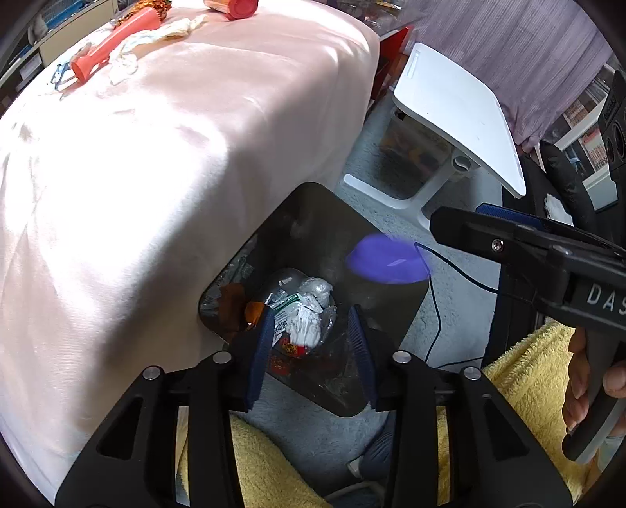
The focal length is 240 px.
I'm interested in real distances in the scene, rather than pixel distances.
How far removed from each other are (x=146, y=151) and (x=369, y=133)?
68.8cm

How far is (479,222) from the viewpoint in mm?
83

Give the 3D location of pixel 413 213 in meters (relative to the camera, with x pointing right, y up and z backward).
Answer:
(0.240, 0.093, -0.542)

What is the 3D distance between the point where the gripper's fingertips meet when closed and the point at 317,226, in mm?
184

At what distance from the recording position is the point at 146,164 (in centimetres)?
7.5

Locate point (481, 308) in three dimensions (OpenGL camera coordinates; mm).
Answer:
(464, -157, -534)

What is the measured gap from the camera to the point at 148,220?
0.07 meters

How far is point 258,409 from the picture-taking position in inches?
14.38

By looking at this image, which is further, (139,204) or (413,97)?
(413,97)

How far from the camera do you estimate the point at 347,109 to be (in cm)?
18.3

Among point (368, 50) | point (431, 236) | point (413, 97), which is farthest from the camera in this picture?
point (431, 236)

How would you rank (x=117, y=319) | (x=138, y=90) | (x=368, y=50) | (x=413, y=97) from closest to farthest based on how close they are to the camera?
(x=117, y=319) → (x=138, y=90) → (x=368, y=50) → (x=413, y=97)

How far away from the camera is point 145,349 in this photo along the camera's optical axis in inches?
3.27

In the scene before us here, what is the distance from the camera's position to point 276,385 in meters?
0.39

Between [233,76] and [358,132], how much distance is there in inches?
7.39

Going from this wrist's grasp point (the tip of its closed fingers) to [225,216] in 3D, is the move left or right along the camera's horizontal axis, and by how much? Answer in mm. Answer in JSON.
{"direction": "left", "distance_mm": 43}

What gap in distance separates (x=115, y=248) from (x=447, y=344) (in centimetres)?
61.6

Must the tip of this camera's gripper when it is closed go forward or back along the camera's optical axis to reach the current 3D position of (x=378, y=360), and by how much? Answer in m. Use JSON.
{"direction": "back", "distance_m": 0.054}

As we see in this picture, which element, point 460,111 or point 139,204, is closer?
point 139,204

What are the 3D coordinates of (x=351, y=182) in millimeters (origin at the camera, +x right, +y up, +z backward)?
(92, 168, -558)

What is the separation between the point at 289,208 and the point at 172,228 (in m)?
0.20

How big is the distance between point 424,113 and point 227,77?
0.35 meters

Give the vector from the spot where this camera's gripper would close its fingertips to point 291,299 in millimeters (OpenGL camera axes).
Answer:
(-38, -49, -286)

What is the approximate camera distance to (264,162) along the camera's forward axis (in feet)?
0.39

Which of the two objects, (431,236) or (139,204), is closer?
(139,204)

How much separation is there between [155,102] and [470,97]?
686 millimetres

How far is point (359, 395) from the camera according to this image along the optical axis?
0.20 metres
